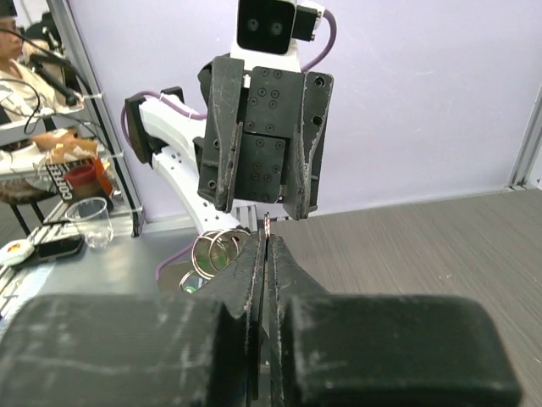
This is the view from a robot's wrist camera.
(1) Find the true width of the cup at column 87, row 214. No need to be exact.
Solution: 8 centimeters
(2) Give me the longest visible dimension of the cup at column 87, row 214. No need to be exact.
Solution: 12 centimeters
